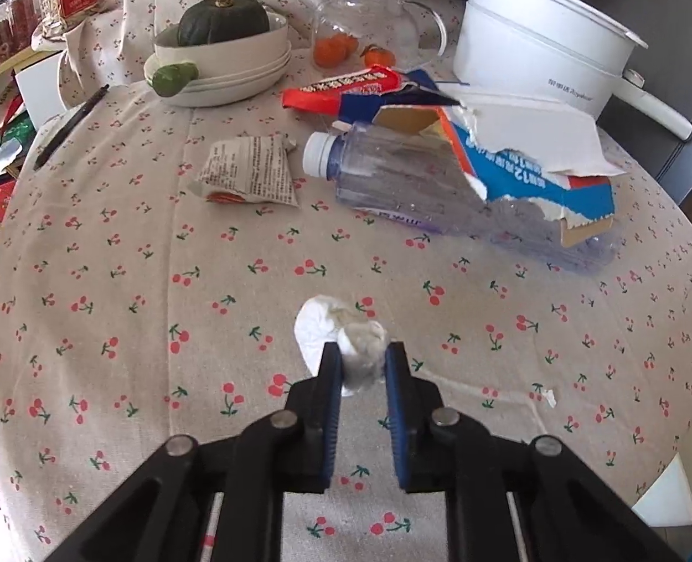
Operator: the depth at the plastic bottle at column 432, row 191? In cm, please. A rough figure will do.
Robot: Somewhere near 20 cm.
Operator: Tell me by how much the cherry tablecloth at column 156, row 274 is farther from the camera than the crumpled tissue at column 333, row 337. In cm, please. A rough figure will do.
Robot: Depth difference is 7 cm.
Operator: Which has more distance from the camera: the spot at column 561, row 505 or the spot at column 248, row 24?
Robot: The farther one is the spot at column 248, row 24.
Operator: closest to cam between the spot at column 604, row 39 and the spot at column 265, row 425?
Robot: The nearer one is the spot at column 265, row 425.
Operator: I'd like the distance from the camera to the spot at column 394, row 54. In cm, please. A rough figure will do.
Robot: 36 cm, roughly.
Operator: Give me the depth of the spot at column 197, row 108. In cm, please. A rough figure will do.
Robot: It's 30 cm away.
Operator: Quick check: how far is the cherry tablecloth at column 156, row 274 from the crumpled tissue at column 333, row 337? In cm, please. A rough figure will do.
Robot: Around 14 cm.
